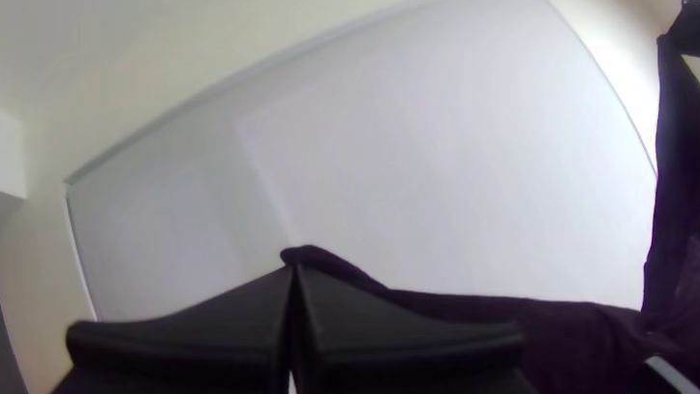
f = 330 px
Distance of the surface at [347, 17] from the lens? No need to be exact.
approx. 924 millimetres
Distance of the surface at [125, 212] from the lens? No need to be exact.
approx. 796 millimetres
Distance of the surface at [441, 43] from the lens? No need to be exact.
approx. 928 millimetres
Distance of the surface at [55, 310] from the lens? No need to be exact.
approx. 721 millimetres
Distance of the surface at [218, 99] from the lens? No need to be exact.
approx. 870 millimetres
